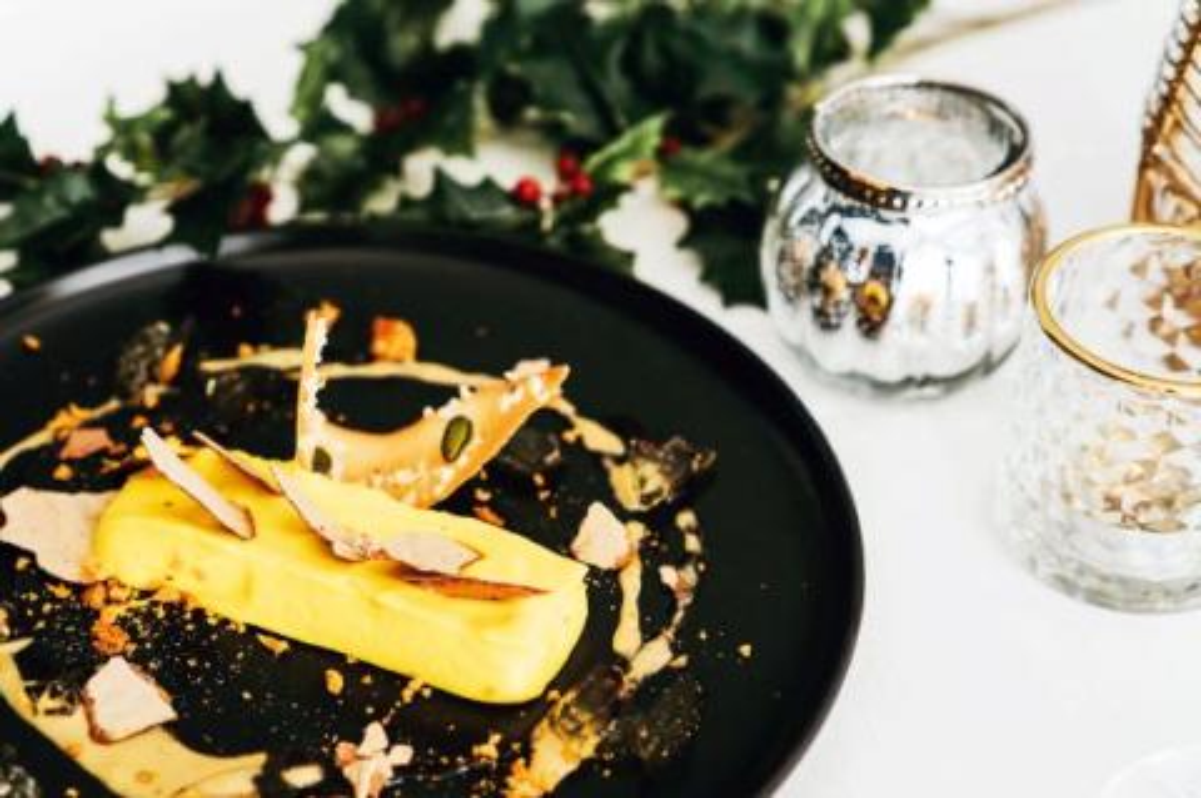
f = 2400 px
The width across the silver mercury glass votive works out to 8.1 cm.
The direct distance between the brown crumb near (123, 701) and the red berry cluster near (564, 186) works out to 24.5 cm.
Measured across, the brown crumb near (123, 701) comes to 2.1 cm.
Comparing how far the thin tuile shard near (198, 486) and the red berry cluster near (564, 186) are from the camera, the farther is the red berry cluster.
